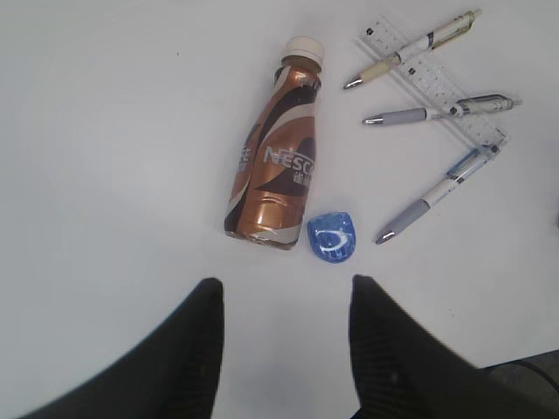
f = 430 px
From this vantage point, how far off is the blue pencil sharpener at (x=332, y=238)?
A: 28.7 inches
B: 13.7 inches
B: 13.7 inches
From this vantage point, how far off is the coffee at (x=275, y=167)?
A: 12.1 inches
B: 6.0 inches
A: 12.1 inches
From this vantage point, how far off is the spot at pixel (x=54, y=112)?
A: 13.5 inches
B: 23.4 inches
C: 4.6 inches
D: 7.9 inches
A: 13.5 inches
From this vantage point, how far off is the spot at pixel (x=101, y=137)?
A: 8.3 inches
B: 5.0 inches
C: 13.7 inches
C: 13.7 inches
From this vantage point, how far off is the spot at pixel (x=319, y=358)?
A: 14.1 inches
B: 8.2 inches
A: 14.1 inches
From this vantage point, how far off is the spot at pixel (x=524, y=106)?
A: 22.4 inches
B: 11.0 inches
C: 32.0 inches
D: 15.7 inches
D: 15.7 inches
